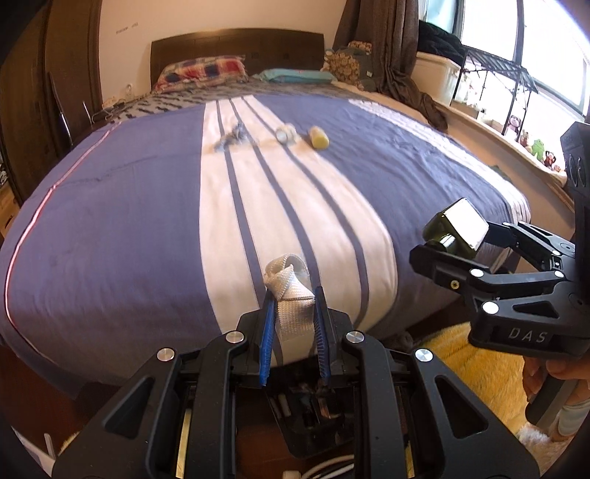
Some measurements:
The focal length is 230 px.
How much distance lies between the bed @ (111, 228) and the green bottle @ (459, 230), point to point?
Approximately 35.3 centimetres.
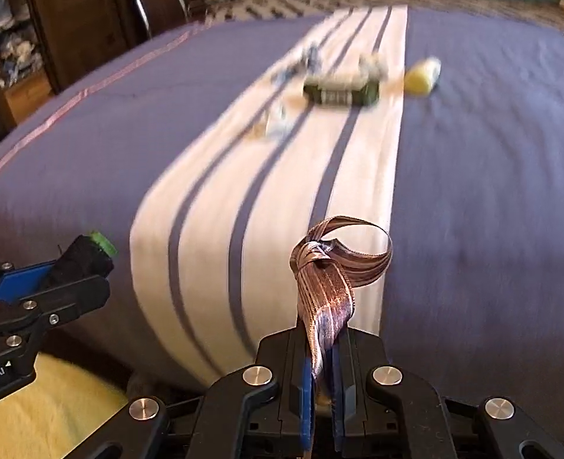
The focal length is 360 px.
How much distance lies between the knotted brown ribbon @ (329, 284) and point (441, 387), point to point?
Approximately 15.7 centimetres.
